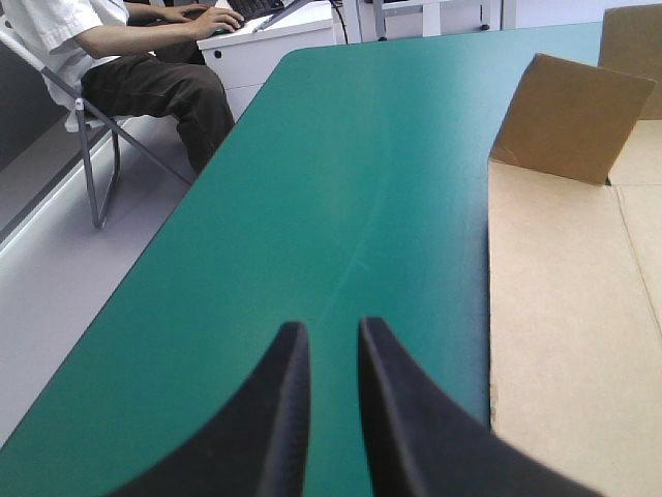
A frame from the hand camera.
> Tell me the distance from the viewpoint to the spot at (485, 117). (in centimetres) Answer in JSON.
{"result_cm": 54.9}
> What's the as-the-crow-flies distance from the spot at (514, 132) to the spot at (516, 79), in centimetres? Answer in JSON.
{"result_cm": 22.4}
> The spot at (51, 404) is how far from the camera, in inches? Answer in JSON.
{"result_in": 13.7}
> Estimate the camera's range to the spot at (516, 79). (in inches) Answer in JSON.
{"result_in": 23.8}
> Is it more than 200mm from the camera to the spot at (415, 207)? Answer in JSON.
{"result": true}
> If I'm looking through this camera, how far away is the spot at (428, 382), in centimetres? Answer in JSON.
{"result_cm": 8.8}
